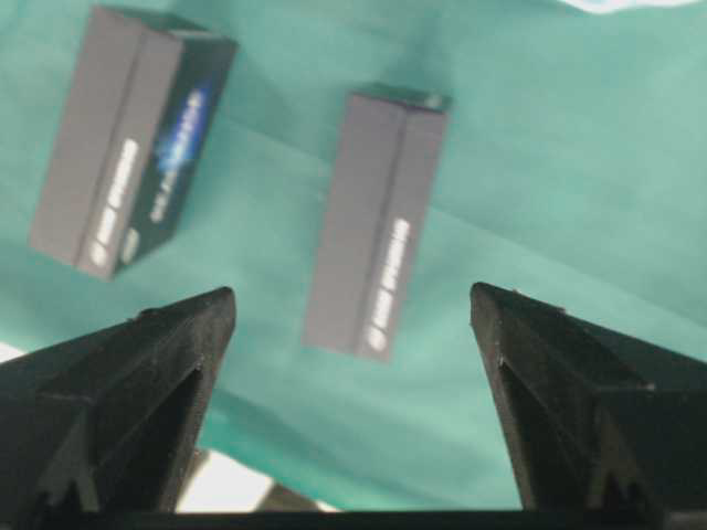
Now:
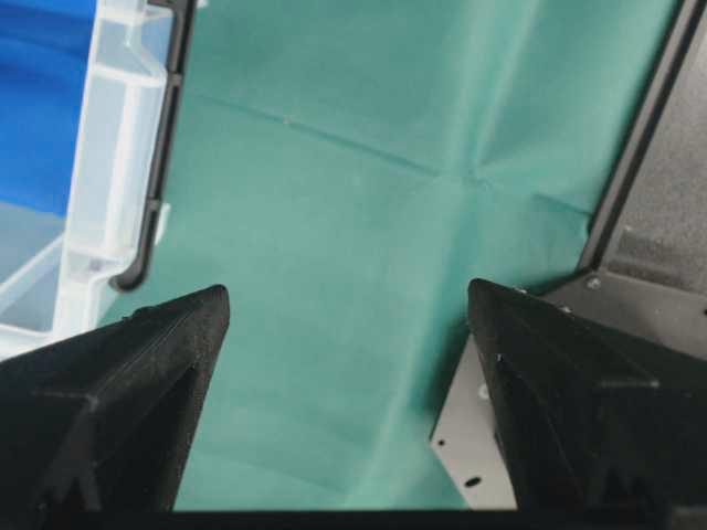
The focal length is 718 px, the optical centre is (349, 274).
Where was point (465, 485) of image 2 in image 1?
out of view
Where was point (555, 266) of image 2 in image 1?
out of view
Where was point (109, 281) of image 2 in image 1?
out of view
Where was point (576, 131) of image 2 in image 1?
out of view
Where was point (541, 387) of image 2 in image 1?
on the gripper
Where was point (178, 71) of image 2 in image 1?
out of view
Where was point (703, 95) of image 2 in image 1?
out of view
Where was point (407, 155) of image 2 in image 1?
out of view
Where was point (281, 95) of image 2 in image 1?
out of view
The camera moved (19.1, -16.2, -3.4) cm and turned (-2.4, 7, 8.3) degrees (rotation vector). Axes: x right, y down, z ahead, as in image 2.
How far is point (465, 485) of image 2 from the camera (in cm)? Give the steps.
In image 1: out of view, so can't triangulate
Estimated depth ≈ 48.7 cm
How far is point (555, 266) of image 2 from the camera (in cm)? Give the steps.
In image 1: out of view, so can't triangulate
Estimated depth ≈ 45.2 cm
